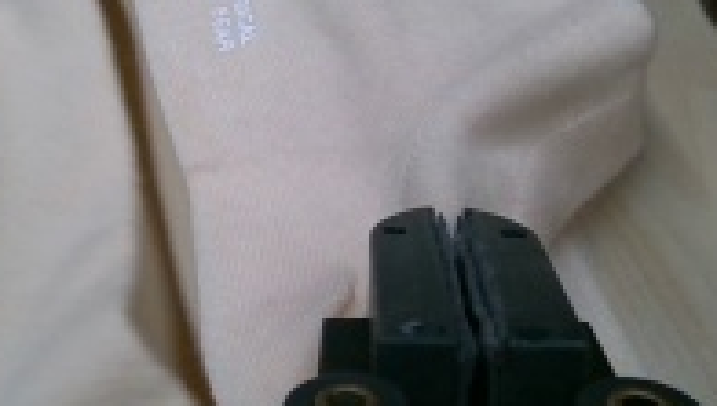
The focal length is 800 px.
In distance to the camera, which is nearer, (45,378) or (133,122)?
(45,378)

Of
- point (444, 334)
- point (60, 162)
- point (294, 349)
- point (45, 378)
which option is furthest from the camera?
point (60, 162)

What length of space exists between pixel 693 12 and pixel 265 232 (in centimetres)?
11.8

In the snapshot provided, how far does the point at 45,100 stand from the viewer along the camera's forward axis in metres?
0.169

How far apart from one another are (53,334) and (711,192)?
0.420ft

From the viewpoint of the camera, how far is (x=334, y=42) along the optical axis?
0.122 m

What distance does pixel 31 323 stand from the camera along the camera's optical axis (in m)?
0.146

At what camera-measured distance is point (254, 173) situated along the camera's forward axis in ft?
0.382

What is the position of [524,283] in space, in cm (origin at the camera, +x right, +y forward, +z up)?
(1.7, 8.1, -0.8)

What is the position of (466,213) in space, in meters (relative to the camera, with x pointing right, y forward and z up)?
(0.013, 0.097, -0.001)

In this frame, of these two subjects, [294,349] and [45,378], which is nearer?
[294,349]

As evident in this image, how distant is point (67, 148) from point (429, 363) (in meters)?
0.114

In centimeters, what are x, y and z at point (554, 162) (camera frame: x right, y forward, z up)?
(2.8, 11.4, 0.6)

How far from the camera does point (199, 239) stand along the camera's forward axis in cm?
11.3

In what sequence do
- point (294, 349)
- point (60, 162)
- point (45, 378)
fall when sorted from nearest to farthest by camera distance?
point (294, 349) < point (45, 378) < point (60, 162)

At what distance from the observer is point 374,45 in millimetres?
119

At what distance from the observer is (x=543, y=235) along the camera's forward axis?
118mm

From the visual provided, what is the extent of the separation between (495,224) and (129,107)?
10.1cm

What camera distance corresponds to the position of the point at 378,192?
0.354ft

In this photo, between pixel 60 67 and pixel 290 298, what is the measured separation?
3.88 inches

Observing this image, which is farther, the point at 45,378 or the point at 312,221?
the point at 45,378

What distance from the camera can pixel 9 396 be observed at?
139 mm
